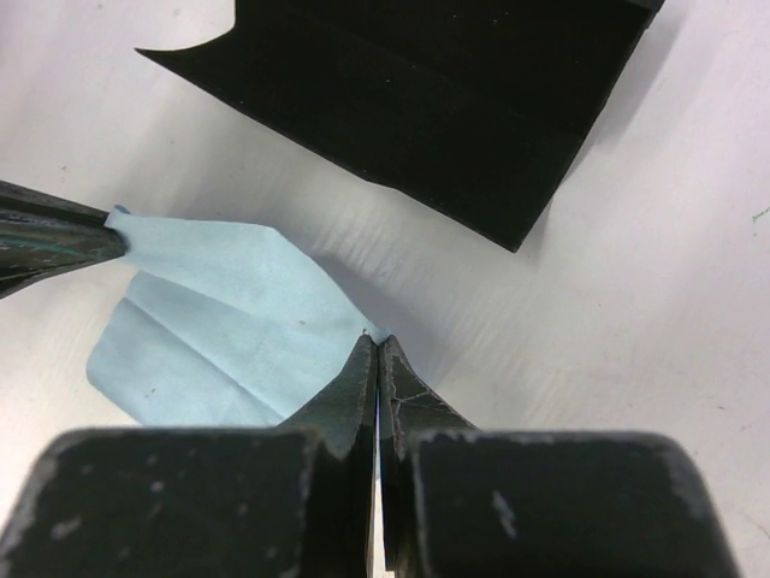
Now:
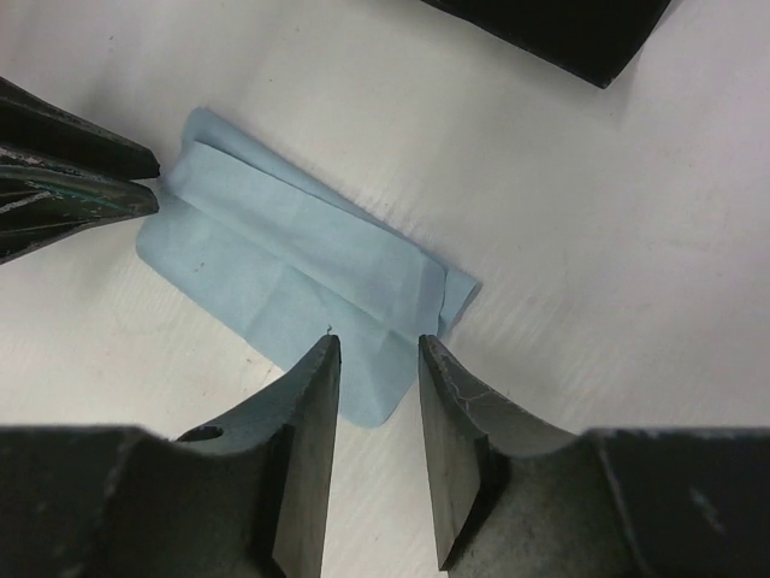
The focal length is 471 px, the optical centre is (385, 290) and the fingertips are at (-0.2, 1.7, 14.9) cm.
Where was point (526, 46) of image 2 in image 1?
[447, 212]
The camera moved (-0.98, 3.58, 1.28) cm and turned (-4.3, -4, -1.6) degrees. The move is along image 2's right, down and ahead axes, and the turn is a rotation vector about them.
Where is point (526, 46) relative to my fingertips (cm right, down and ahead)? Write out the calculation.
In image 1: (447, 212)
Lens distortion: small
Corrected for the turn = (447, 212) rotated by (4.3, 4, 1.6) degrees = (485, 176)
Parallax in y = 176 − 46 = 130 px
Pixels from centre = 176 − 290 = -114 px
Depth = (focal length × move down − pixels from centre × move ahead) / parallax = (471 × 3.58 − (-114) × 1.28) / 130 = (1686.18 − (-145.92)) / 130 = 1832.1 / 130 = 14.1 cm
Right of the camera = (x − centre x) × depth / focal length = (526 − 385) × 14.1 / 471 = 4.2 cm
Down from the camera = (y − centre y) × depth / focal length = (46 − 290) × 14.1 / 471 = -7.3 cm
Offset = (right, down, depth) − fingertips = (4.2, -7.3, 14.1) − (-0.2, 1.7, 14.9) = (4.4, -9.0, -0.8) cm
Between the fingers? no
